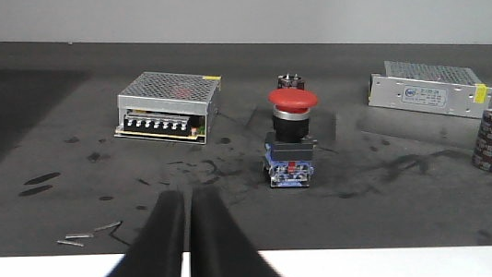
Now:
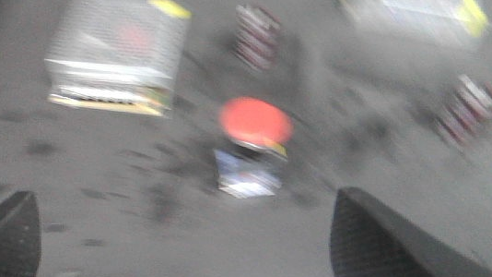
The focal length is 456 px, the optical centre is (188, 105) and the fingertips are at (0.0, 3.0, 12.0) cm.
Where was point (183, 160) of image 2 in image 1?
[228, 168]
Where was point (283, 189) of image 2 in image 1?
[326, 188]
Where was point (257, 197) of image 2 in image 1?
[302, 190]
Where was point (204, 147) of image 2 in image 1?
[247, 163]
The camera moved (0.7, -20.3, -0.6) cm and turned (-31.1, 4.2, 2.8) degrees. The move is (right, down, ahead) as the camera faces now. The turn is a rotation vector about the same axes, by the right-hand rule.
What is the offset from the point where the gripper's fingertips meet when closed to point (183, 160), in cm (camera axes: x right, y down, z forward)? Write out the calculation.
In image 1: (228, 168)
Lens distortion: small
Without the rotation = (228, 168) rotated by (31.1, -4.2, -2.8) degrees = (192, -92)
Shift in y = -92 - 160 = -252 px
Pixels from centre = -92 - 105 = -197 px
Depth = (focal length * move down - pixels from centre * move ahead) / shift = (456 * (-20.3) - (-197) * (-0.6)) / (-252) = (-9256.8 - 118.2) / (-252) = -9375 / (-252) = 37.2 cm
Right of the camera = (x - centre x) * depth / focal length = (183 - 188) * 37.2 / 456 = -0.4 cm
Down from the camera = (y - centre y) * depth / focal length = (160 - 105) * 37.2 / 456 = 4.5 cm
Offset = (right, down, depth) - fingertips = (-0.4, 4.5, 37.2) - (0.0, 3.0, 12.0) = (-0.4, 1.5, 25.2) cm
Is that point where the fingertips would close? no
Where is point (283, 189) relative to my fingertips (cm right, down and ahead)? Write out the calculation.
In image 1: (326, 188)
Lens distortion: small
Without the rotation = (326, 188) rotated by (31.1, -4.2, -2.8) degrees = (294, -74)
Shift in y = -74 - 189 = -263 px
Pixels from centre = -74 - 105 = -179 px
Depth = (focal length * move down - pixels from centre * move ahead) / shift = (456 * (-20.3) - (-179) * (-0.6)) / (-263) = (-9256.8 - 107.4) / (-263) = -9364.2 / (-263) = 35.6 cm
Right of the camera = (x - centre x) * depth / focal length = (283 - 188) * 35.6 / 456 = 7.4 cm
Down from the camera = (y - centre y) * depth / focal length = (189 - 105) * 35.6 / 456 = 6.6 cm
Offset = (right, down, depth) - fingertips = (7.4, 6.6, 35.6) - (0.0, 3.0, 12.0) = (7.4, 3.6, 23.6) cm
Is that point where the fingertips would close? no
